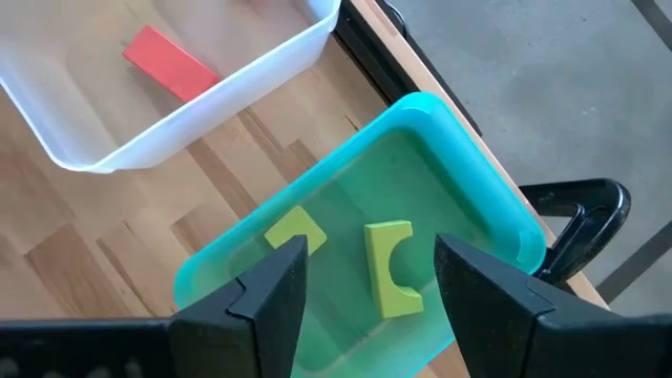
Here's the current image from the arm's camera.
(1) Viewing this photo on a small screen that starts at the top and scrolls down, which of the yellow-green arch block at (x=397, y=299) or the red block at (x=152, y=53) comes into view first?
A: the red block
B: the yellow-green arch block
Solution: A
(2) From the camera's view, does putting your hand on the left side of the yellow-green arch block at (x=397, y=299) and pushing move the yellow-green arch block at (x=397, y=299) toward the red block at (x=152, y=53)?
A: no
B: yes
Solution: A
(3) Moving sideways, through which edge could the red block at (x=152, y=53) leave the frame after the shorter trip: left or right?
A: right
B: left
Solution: B
